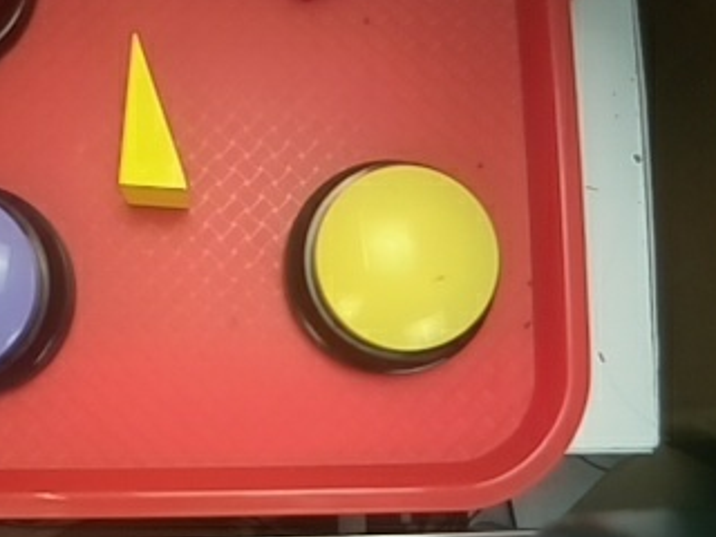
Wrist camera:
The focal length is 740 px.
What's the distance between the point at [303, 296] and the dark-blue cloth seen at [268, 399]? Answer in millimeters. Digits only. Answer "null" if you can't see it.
null
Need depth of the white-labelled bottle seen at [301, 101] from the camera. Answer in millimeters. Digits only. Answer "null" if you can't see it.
null
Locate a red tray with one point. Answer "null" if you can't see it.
[238, 466]
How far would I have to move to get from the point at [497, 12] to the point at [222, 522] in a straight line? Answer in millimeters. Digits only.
255
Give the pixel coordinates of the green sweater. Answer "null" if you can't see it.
null
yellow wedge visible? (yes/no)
Yes.
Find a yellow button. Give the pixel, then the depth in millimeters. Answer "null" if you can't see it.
[397, 265], 290 millimeters
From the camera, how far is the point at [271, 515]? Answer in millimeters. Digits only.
287
